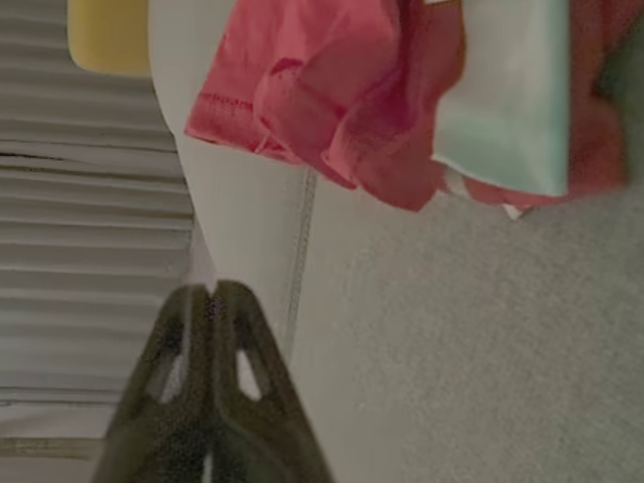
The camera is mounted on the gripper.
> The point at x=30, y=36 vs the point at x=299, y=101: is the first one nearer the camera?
no
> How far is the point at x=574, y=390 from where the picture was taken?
about 0.186 m
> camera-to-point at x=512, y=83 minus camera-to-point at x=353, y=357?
about -0.148 m
